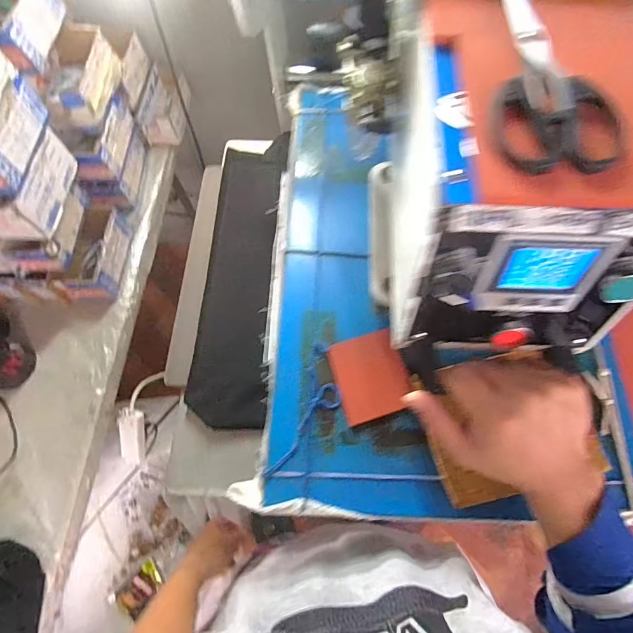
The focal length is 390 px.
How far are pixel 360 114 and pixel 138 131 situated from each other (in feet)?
2.28

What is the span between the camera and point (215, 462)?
54.0 cm

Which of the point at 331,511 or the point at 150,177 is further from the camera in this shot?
the point at 150,177

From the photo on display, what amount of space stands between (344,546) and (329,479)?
12.1 centimetres

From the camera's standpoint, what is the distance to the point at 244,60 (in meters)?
1.03

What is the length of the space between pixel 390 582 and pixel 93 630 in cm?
88.8

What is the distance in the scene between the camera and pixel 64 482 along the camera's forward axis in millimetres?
653

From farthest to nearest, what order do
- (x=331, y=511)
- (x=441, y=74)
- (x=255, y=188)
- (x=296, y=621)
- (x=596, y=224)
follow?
(x=255, y=188)
(x=331, y=511)
(x=296, y=621)
(x=441, y=74)
(x=596, y=224)

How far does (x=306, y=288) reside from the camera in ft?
1.62

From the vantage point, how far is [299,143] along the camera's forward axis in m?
0.58

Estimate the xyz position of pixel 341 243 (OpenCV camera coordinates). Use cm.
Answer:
(3.4, -9.8, 49.9)

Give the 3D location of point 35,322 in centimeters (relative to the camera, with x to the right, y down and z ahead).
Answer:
(-54.0, 0.7, 78.8)

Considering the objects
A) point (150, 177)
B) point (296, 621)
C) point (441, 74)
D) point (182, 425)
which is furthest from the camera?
point (150, 177)

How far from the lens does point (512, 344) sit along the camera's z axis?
0.948 feet

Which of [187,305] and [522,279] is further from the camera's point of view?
[187,305]

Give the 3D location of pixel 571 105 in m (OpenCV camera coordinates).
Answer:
(0.141, -0.117, 0.199)

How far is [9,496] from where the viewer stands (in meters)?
0.66

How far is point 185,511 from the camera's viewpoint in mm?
1004

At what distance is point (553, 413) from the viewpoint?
270 mm

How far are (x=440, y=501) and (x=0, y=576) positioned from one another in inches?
22.66

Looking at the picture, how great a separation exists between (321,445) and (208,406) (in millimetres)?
199

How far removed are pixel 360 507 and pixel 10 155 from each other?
0.62 metres

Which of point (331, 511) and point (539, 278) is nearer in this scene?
point (539, 278)
